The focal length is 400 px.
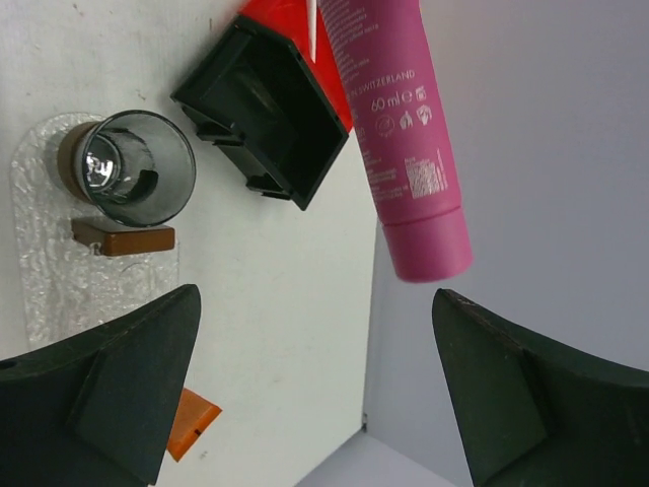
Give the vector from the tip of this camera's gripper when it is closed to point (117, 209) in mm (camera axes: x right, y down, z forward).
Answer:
(-152, -43, 150)

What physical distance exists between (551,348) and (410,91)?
81 millimetres

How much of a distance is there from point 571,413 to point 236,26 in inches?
17.33

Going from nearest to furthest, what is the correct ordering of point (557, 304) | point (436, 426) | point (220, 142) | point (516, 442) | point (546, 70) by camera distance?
point (516, 442), point (220, 142), point (546, 70), point (557, 304), point (436, 426)

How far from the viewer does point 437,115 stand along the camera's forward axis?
128mm

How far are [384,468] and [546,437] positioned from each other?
827mm

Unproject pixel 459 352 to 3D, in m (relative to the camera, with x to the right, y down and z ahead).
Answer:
(0.040, 0.032, 0.117)

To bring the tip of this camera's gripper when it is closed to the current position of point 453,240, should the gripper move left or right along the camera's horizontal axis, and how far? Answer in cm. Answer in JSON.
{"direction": "right", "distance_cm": 4.7}

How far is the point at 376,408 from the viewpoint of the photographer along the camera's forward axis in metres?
0.859

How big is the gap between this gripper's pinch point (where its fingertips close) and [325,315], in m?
0.537

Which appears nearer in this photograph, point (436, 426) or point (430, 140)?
point (430, 140)

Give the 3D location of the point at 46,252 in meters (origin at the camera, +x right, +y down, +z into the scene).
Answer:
(-0.240, 0.009, 0.343)

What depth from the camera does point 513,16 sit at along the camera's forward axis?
57.7cm

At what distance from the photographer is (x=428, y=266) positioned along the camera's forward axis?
0.443 feet

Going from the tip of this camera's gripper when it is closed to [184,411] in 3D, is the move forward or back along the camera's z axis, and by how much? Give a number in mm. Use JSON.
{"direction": "forward", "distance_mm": 158}

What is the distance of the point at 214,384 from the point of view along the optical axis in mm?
519

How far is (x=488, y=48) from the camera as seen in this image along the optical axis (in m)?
0.606

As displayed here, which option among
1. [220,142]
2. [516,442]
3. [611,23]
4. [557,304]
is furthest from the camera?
[557,304]

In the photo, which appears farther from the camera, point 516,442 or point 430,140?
point 430,140

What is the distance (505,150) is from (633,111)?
0.160 m

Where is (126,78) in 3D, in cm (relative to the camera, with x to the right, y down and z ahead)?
(-18.2, -15.2, 36.7)

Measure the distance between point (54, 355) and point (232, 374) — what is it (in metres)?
0.492

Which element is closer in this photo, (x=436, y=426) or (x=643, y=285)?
(x=643, y=285)

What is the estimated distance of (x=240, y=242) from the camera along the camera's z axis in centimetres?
50.7

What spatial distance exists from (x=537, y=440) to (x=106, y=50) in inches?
16.37

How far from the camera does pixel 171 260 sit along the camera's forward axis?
1.440 feet

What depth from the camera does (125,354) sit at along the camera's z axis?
3.57 inches
